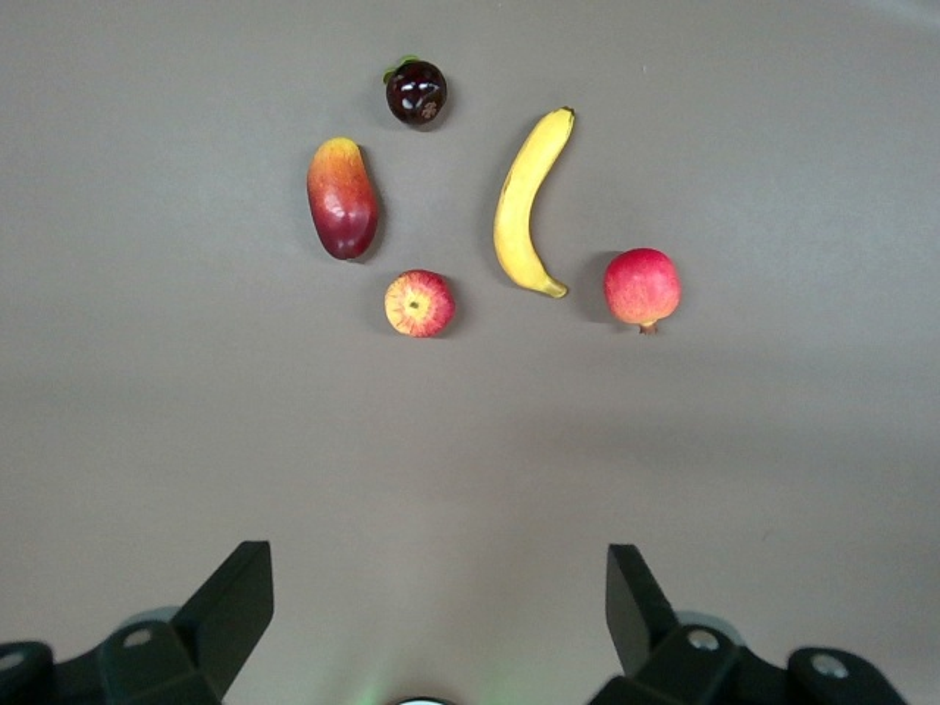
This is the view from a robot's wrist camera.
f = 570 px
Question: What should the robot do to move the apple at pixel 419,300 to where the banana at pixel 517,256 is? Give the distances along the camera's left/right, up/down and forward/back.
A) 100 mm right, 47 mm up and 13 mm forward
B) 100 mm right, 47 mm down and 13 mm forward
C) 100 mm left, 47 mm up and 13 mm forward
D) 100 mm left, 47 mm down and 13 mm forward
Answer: A) 100 mm right, 47 mm up and 13 mm forward

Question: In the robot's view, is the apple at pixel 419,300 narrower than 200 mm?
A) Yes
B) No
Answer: A) Yes

